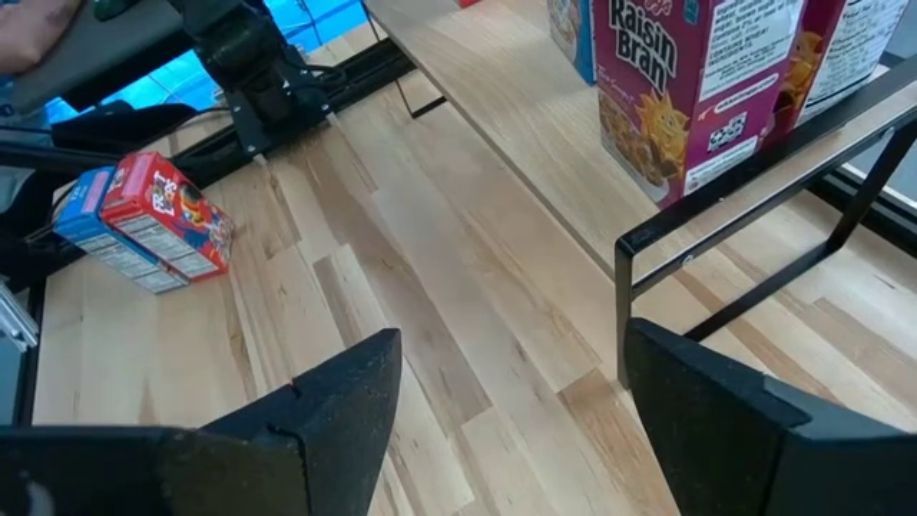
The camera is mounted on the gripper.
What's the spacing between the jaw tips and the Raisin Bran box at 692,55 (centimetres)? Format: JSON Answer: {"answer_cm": 11.9}
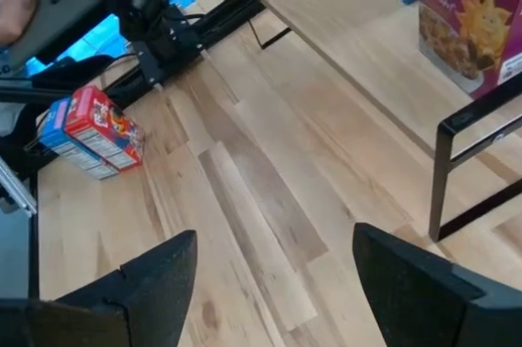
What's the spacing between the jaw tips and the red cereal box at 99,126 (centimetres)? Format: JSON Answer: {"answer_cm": 43.1}
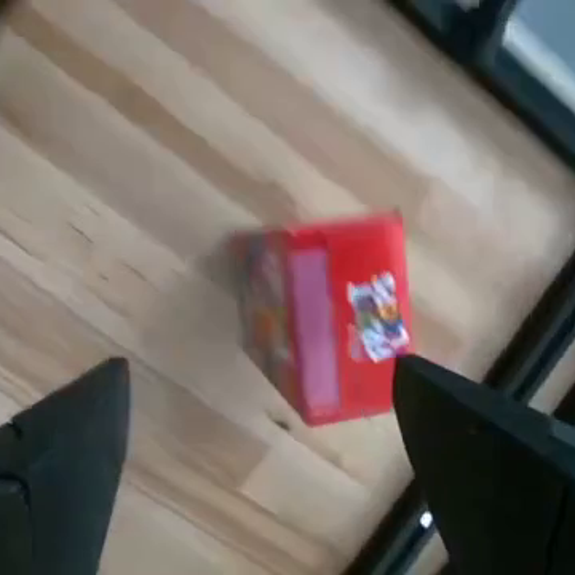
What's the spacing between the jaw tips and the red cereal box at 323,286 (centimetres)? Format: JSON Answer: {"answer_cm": 7.5}
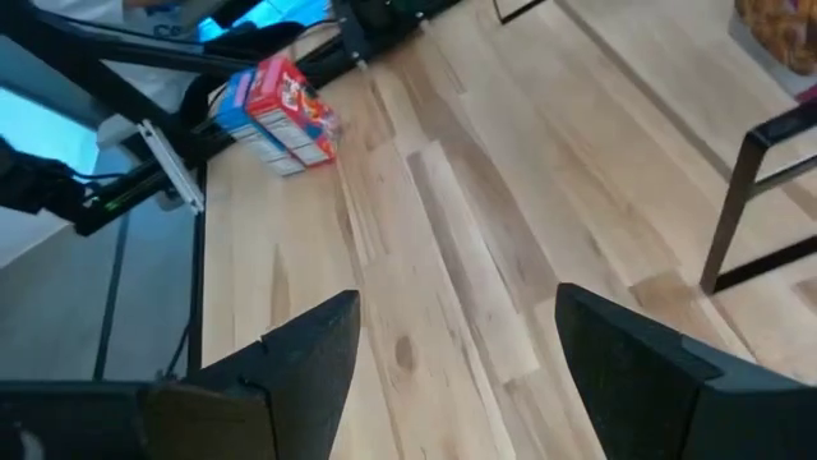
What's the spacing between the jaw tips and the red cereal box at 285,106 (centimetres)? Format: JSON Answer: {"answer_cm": 42.8}
